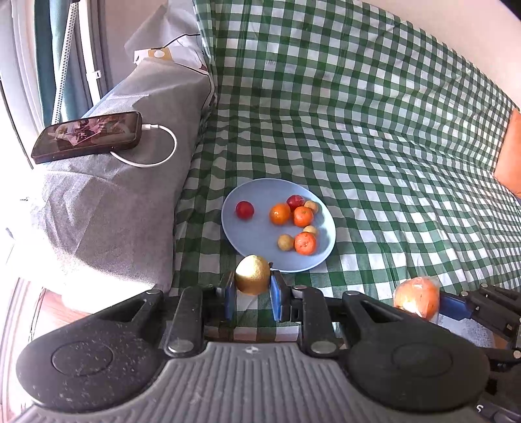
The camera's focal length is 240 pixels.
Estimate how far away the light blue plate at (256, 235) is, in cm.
38.8
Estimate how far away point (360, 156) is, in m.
0.585
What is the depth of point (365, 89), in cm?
61.9
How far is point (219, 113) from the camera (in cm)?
60.9
